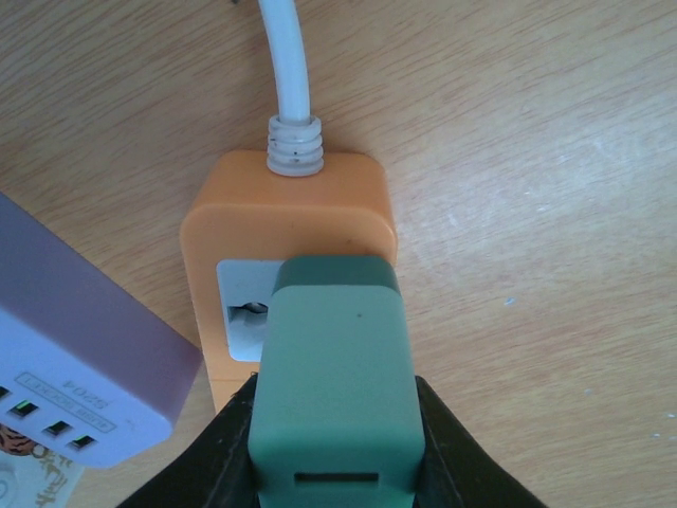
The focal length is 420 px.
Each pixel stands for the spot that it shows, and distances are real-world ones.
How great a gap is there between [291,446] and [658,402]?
0.569ft

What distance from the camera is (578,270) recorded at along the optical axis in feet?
0.426

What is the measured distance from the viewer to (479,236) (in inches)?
4.90

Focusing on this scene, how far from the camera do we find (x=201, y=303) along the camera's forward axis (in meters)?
0.100

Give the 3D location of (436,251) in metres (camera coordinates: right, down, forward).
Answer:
(0.031, 0.000, 0.128)

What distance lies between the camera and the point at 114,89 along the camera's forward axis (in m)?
0.104

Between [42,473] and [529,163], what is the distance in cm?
19.2

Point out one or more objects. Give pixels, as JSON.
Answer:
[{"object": "white cable", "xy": [288, 64]}]

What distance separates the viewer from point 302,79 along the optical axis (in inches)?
3.57

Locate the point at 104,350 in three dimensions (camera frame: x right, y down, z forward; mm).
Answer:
(-70, 30, 124)

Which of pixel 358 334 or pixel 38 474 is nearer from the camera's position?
pixel 358 334

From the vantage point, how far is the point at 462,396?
166mm

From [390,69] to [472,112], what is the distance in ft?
0.077

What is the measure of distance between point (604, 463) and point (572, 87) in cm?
17.7

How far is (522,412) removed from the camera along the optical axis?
17.0 cm

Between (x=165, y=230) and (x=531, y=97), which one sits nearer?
(x=531, y=97)

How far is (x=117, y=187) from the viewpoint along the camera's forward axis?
11.9cm

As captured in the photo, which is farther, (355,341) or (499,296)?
(499,296)
